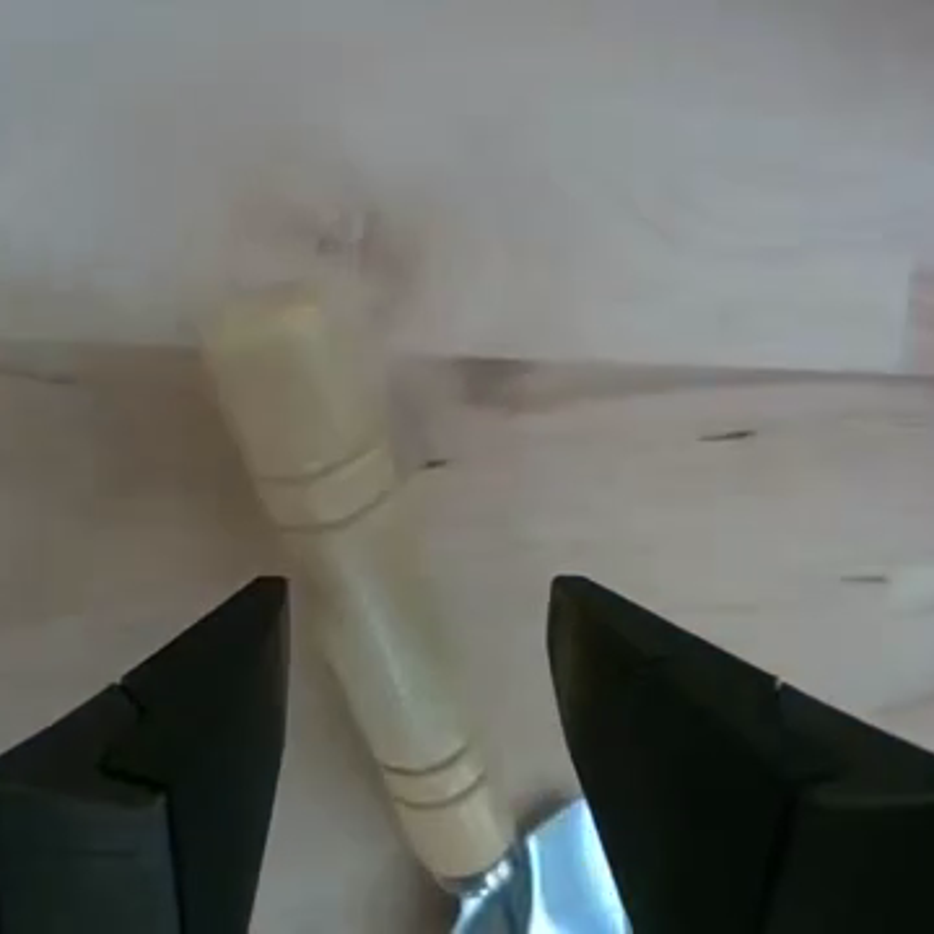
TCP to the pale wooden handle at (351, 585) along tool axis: 0.3 inches.
